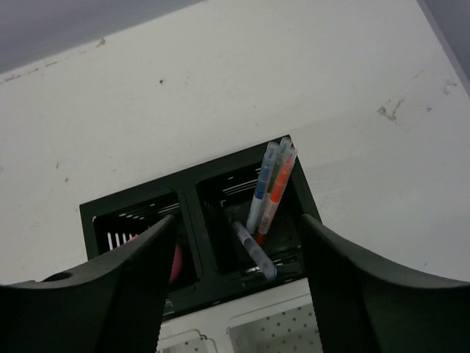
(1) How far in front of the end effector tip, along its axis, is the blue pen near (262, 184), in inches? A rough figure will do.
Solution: 3 in.
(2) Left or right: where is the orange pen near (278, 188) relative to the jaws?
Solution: Right!
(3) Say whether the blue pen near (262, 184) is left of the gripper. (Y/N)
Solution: N
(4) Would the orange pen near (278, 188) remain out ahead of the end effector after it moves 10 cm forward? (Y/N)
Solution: N
